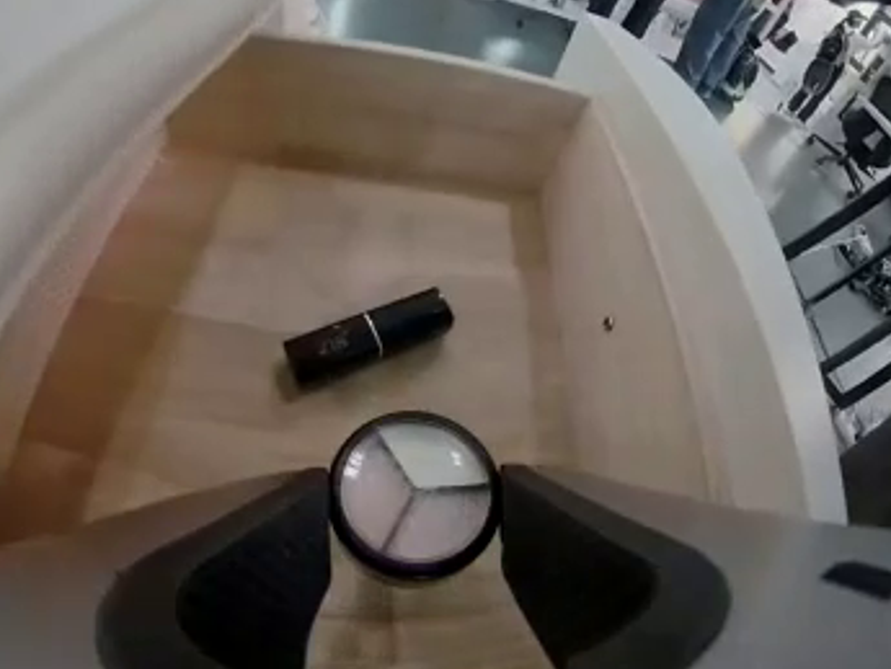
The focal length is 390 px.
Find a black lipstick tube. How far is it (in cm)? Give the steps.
Location: (365, 337)
Endpoints: (288, 368), (451, 310)
Size in pixels = sqrt((451 - 288)**2 + (368 - 310)**2) = 173 px
Real size ~ 7.5 cm
Distance = focal length * real size / size in pixels = 390 * 7.5 / 173 = 16.9 cm
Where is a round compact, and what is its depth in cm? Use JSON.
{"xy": [414, 492], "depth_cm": 9.5}
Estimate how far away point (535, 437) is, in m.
0.17
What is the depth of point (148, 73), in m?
0.07
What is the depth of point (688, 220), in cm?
12.2
